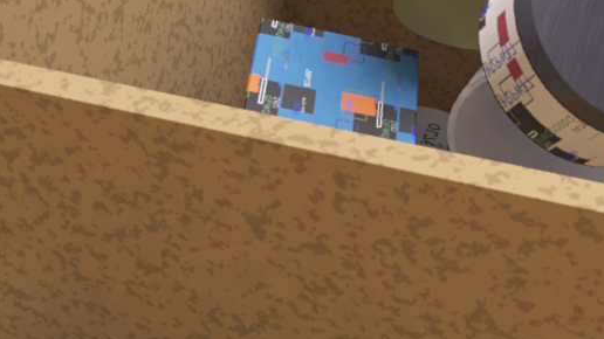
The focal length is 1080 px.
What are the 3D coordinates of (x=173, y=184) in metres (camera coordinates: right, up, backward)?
(-0.037, -0.004, -0.316)

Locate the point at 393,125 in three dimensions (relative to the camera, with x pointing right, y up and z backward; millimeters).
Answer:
(40, 19, -465)

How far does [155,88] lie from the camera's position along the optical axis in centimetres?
47.8

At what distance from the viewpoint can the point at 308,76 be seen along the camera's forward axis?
1.562 ft

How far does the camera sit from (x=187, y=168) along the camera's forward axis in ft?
1.016

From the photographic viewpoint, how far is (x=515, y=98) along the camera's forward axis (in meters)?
0.371

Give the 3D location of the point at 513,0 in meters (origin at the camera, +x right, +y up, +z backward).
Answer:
(0.071, 0.057, -0.363)

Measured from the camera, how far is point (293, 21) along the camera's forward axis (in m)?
0.630

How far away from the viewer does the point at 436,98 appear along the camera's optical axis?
24.76 inches

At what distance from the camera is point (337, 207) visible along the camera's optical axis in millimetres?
299

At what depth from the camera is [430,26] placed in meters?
0.474

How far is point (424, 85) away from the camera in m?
0.626
